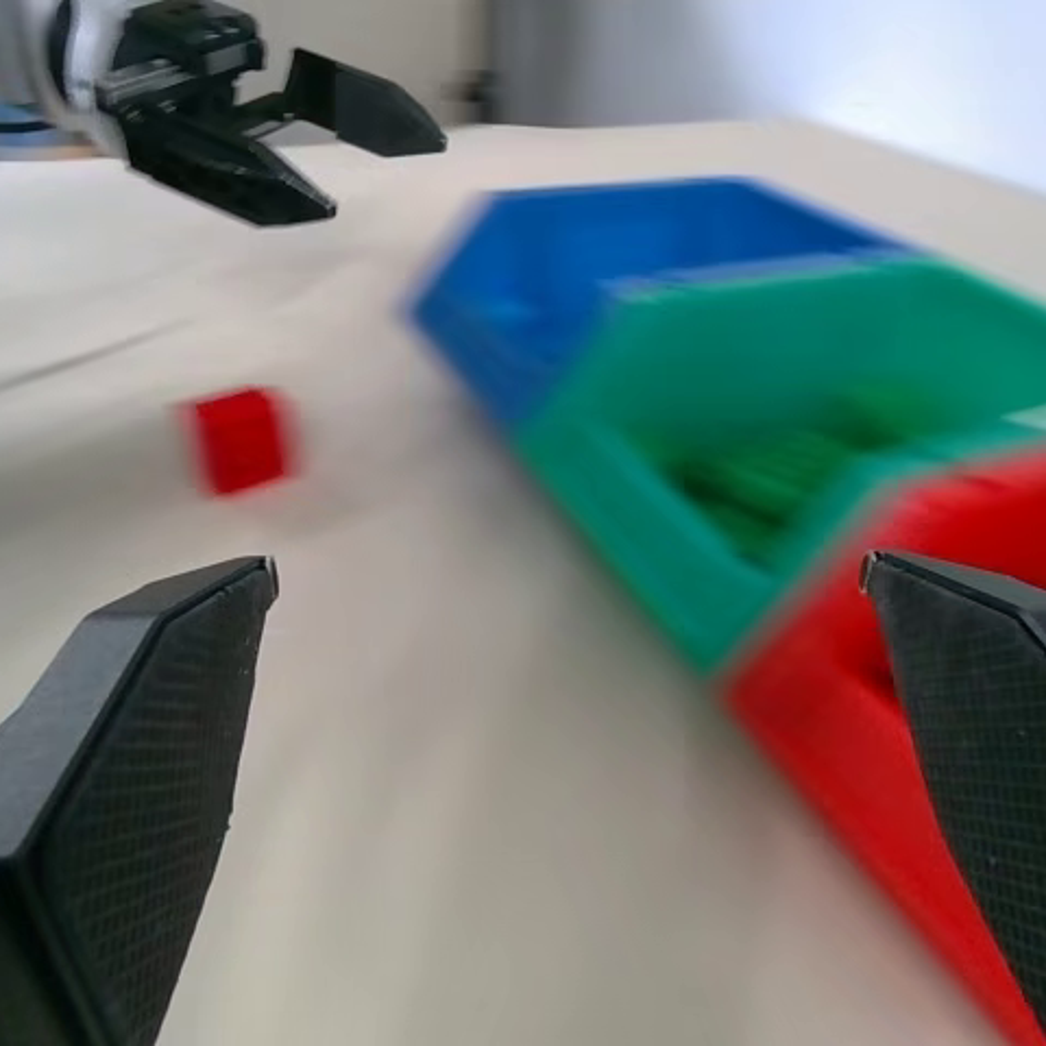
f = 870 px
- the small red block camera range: 29.8 cm.
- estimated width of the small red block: 3.2 cm.
